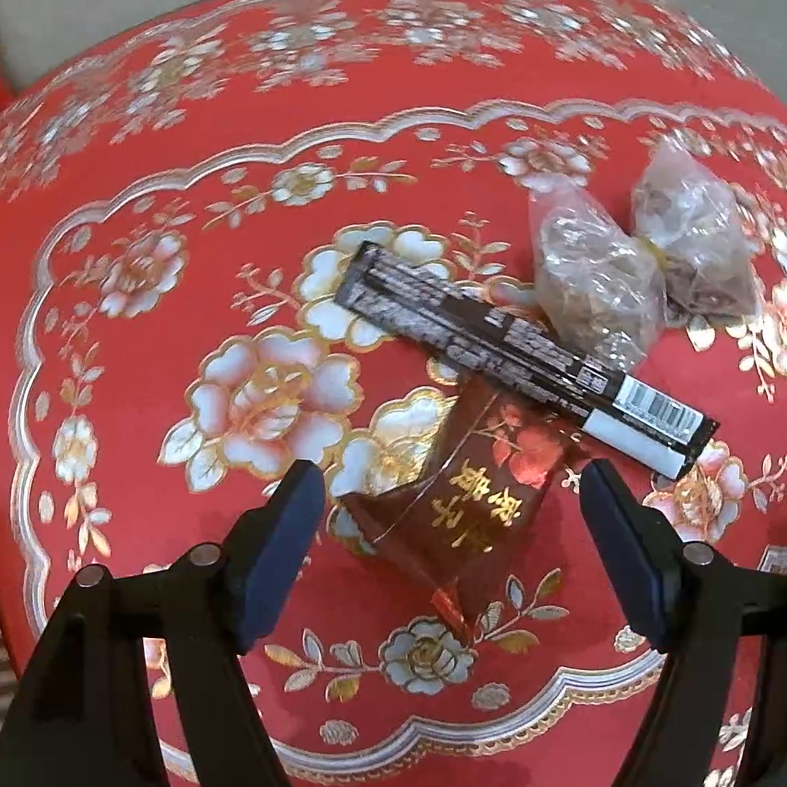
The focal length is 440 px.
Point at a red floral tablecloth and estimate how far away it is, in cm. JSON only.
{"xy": [118, 382], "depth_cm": 13.8}
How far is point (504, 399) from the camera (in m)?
0.14
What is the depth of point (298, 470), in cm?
10.3
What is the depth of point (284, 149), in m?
0.19
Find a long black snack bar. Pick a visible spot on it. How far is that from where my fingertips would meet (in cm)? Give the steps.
Where the fingertips would meet: pixel (450, 465), depth ≈ 13.1 cm
Long black snack bar: pixel (514, 354), depth ≈ 14.2 cm
Forward = object depth - fingertip depth = 14.2 - 13.1 = 1.1 cm
Right of the fingertips ≈ 2.1 cm
Down from the fingertips ≈ -3.4 cm
Distance = sqrt(forward^2 + right^2 + down^2) = sqrt(1.1^2 + 2.1^2 + (-3.4)^2) = 4.1 cm
